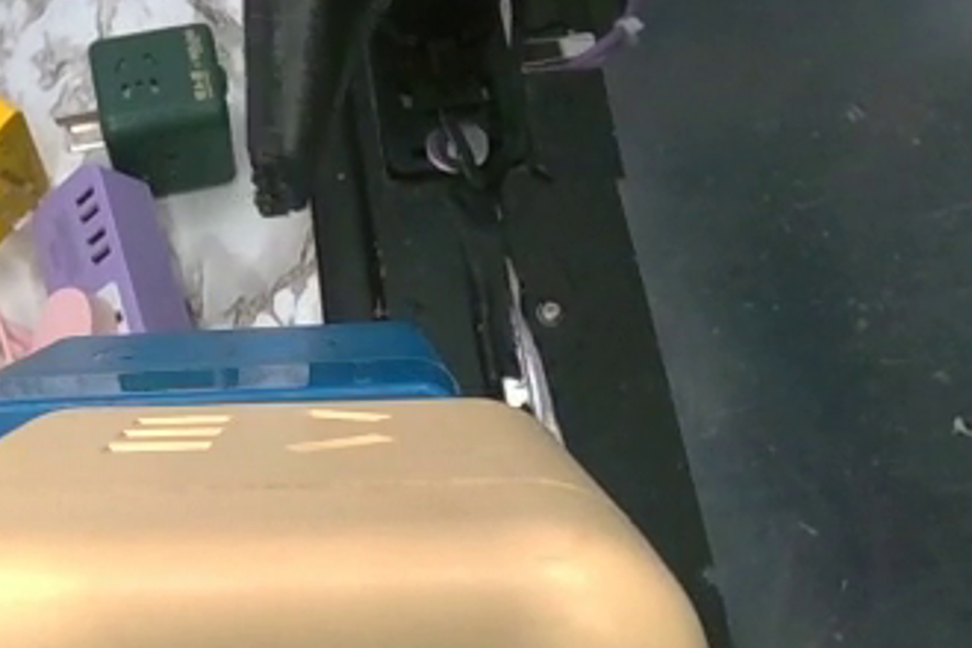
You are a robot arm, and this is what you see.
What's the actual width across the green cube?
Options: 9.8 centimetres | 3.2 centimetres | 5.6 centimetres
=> 5.6 centimetres
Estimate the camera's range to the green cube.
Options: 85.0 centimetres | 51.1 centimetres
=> 51.1 centimetres
